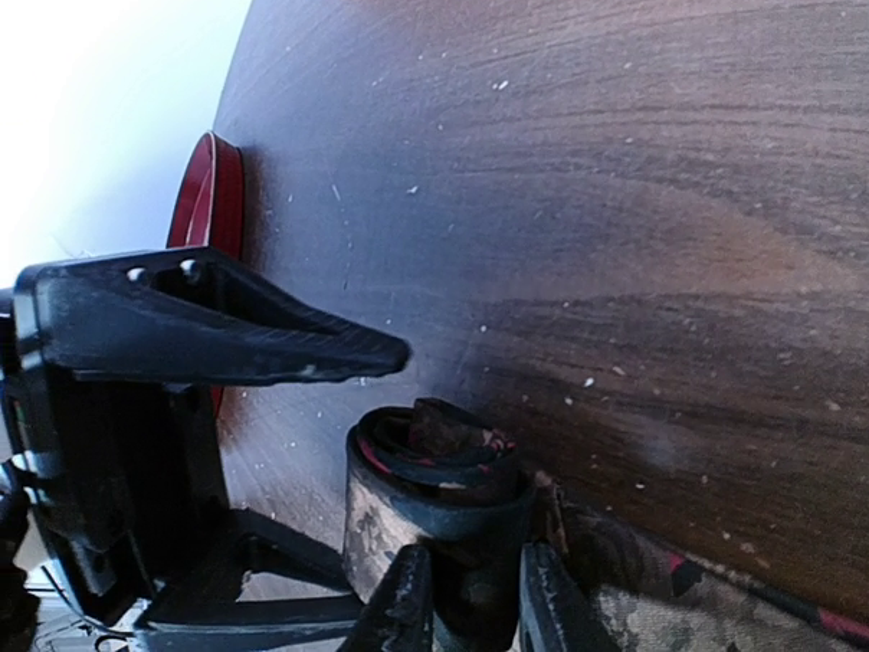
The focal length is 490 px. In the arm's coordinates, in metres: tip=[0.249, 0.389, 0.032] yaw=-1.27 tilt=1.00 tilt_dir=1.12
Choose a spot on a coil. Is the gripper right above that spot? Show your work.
Coil: pixel (430, 500)
Where the gripper would land: (474, 566)
Offset right in the image ≈ 0.002 m
Offset up in the image ≈ 0.017 m
Image right, in the arm's axes = (cos(yaw), sin(yaw)) = (cos(-1.27), sin(-1.27)) = (0.296, -0.955)
Image up, in the arm's axes = (-sin(yaw), cos(yaw)) = (0.955, 0.296)
Move = offset right × image right + offset up × image up = 0.002 × (0.296, -0.955) + 0.017 × (0.955, 0.296) = (0.017, 0.003) m
New position = tip + move = (0.249, 0.389) + (0.017, 0.003) = (0.266, 0.392) m
Distance to move = √(0.017² + 0.003²) = 0.017 m
Lined up (within 0.02 m)? 0.017 < 0.02, so yes
